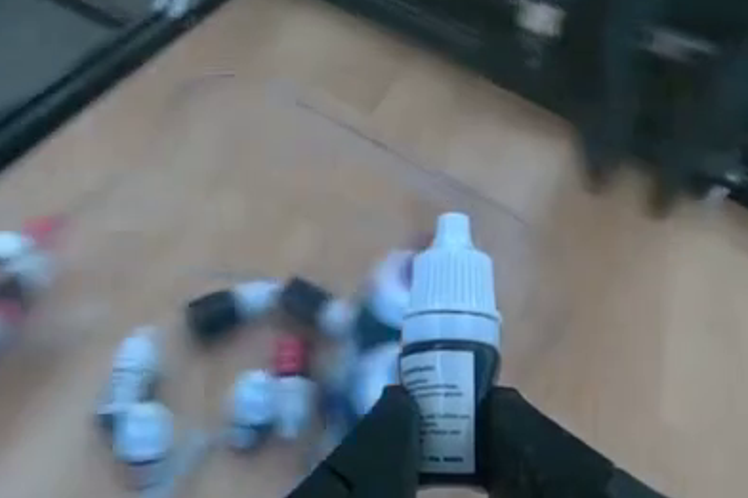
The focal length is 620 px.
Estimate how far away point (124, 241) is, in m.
0.313
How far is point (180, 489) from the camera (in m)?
0.250
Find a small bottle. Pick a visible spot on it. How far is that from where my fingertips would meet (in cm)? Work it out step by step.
Where the fingertips would meet: at (448, 434), depth ≈ 10.9 cm
Small bottle: at (453, 321), depth ≈ 10.5 cm
Forward = object depth - fingertip depth = 10.5 - 10.9 = -0.4 cm
Right of the fingertips ≈ 0.0 cm
Down from the fingertips ≈ -2.0 cm
Straight-line distance = √(forward² + right² + down²) = √((-0.4)² + 0.0² + (-2.0)²) = 2.0 cm
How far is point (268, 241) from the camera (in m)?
0.339
